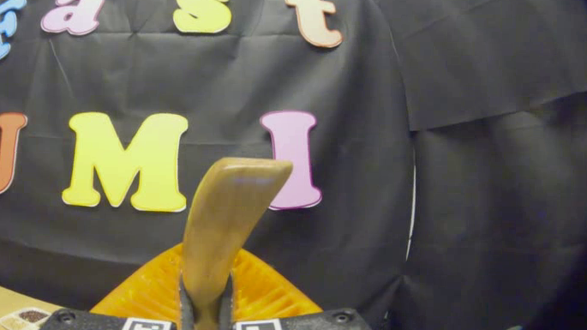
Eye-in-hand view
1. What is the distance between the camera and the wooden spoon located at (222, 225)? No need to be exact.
~0.09 m
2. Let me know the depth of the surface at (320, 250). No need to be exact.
~0.79 m
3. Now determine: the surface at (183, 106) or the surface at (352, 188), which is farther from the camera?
The surface at (352, 188)
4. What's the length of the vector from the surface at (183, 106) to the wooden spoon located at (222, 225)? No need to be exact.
~0.72 m
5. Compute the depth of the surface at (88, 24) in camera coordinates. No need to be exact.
~0.61 m
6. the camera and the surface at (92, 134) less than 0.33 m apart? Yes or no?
No
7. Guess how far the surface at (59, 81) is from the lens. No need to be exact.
~0.57 m
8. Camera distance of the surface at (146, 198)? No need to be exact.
~0.64 m
